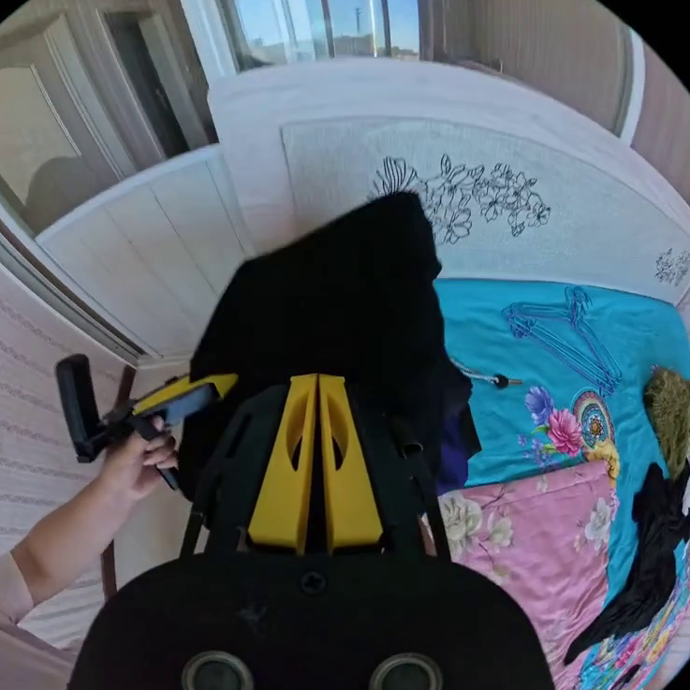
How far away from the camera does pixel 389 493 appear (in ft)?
0.214

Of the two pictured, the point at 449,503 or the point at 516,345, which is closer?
the point at 449,503

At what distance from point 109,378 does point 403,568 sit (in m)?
1.367

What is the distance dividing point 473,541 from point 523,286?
2.091ft

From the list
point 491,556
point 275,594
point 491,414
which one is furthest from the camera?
point 491,414

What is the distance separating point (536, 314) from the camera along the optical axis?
0.614 metres

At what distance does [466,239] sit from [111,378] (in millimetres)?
1434

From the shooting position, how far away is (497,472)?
17.01 inches

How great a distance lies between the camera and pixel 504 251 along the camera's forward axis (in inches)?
22.43

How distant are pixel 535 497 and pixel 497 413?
19.8 centimetres

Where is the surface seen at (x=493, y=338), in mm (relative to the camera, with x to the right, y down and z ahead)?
(359, -23, 582)

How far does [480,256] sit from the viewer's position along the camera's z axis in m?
0.586

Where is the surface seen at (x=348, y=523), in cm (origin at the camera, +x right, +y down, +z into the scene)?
(0.2, 4.5, 5.7)

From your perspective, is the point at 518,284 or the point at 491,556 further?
the point at 518,284

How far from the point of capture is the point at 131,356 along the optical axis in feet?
3.281

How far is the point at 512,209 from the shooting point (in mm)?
482

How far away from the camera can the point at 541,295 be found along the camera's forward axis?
633mm

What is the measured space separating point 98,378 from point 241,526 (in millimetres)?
1297

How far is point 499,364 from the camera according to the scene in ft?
1.808

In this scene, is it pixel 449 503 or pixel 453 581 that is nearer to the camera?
pixel 453 581

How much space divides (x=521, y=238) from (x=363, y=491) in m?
0.703

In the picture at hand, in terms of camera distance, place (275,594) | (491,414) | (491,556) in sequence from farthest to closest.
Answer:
(491,414) > (491,556) > (275,594)

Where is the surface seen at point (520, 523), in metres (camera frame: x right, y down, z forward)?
(0.357, 0.331, 0.373)
